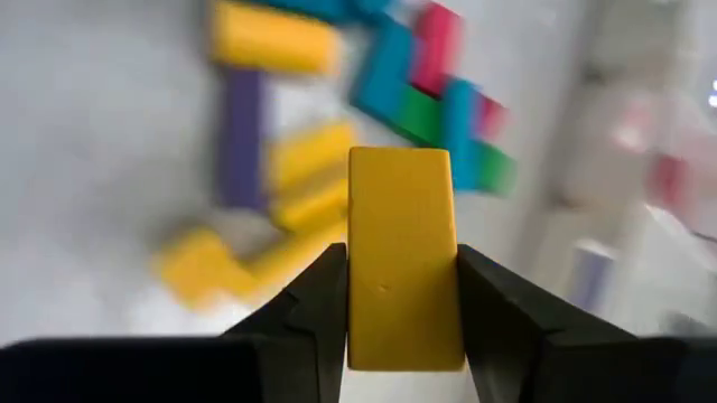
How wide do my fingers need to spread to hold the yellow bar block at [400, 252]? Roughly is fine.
28 millimetres.
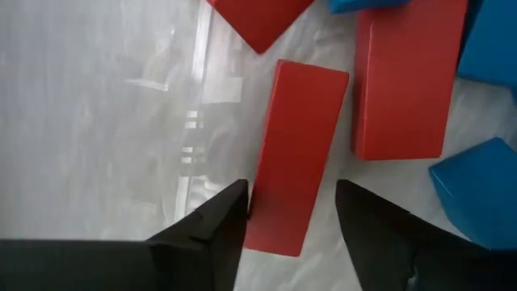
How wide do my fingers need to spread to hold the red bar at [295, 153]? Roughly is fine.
24 millimetres.
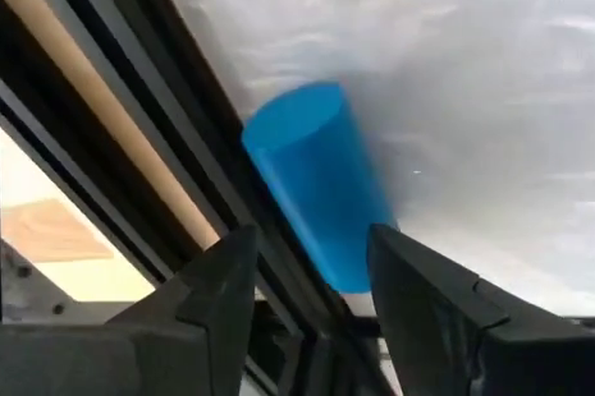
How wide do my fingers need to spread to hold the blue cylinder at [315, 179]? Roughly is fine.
27 millimetres.
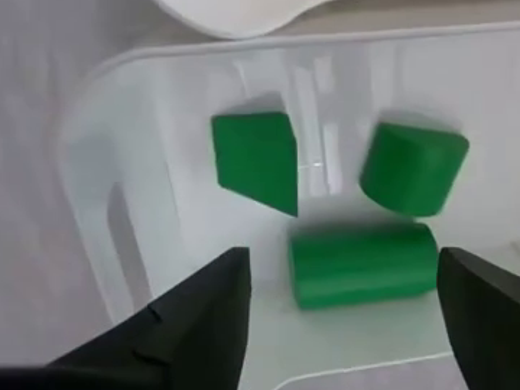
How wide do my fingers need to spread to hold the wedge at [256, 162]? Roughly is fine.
32 millimetres.
